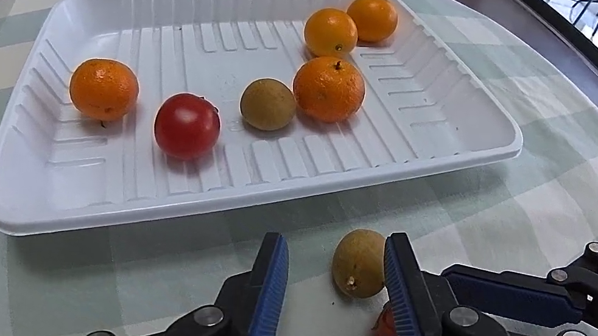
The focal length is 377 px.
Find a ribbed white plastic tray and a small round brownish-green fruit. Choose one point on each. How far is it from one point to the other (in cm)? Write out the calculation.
Ribbed white plastic tray: at (249, 192), depth: about 12.8 cm
Small round brownish-green fruit: at (358, 262), depth: about 13.2 cm
Gap in the image plane: about 4.6 cm
Depth gap = 13.2 - 12.8 = 0.4 cm
Distance = sqrt(gap in the image plane^2 + depth gap^2) = sqrt(4.6^2 + 0.4^2) = 4.6 cm
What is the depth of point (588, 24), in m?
2.060
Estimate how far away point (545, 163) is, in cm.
23.4
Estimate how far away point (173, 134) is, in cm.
15.0
